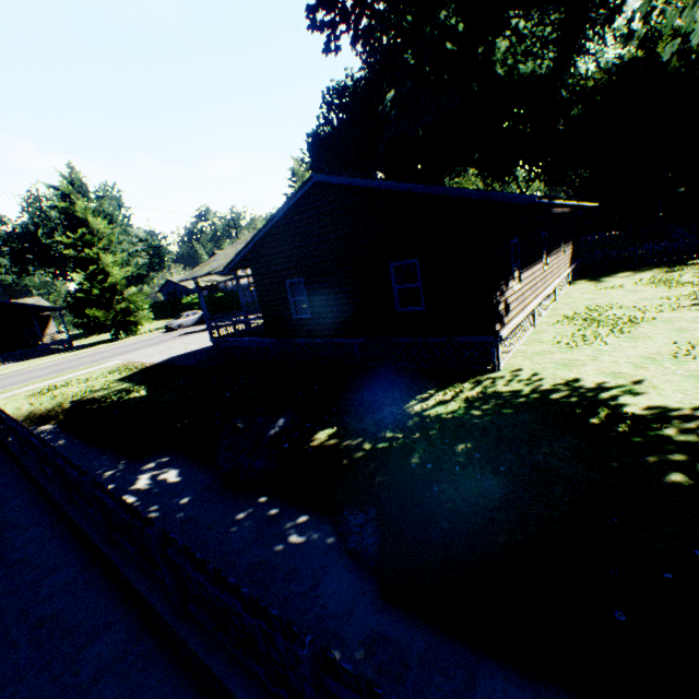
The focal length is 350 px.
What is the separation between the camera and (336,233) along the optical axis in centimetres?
1207

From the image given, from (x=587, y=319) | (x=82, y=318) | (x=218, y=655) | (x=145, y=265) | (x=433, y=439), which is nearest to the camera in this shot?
(x=218, y=655)

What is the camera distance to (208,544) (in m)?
6.91

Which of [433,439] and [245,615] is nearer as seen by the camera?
[245,615]

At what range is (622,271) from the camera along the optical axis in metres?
22.9

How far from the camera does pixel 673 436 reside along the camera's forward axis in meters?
5.98

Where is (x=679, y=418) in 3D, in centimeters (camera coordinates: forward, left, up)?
(642, -607, -127)

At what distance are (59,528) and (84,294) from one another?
37766mm

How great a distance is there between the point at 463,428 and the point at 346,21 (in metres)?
8.79

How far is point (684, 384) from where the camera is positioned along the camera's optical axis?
7555mm

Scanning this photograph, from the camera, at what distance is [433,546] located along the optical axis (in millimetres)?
4848

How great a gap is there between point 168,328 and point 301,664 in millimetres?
40121

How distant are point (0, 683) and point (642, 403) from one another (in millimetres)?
11760

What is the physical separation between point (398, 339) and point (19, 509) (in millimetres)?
11845

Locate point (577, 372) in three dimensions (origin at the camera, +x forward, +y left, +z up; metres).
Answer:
(9.12, -5.95, -0.61)

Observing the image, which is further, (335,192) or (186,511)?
(335,192)

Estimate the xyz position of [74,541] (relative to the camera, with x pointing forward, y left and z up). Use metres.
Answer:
(7.77, 6.11, -4.26)

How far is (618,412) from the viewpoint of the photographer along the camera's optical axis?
689 centimetres

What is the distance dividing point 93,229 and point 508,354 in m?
43.8

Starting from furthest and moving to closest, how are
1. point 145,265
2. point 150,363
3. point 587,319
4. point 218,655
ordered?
point 145,265, point 150,363, point 587,319, point 218,655

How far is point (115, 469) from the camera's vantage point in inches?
426

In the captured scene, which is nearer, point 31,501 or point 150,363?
point 31,501

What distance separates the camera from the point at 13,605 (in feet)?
20.7
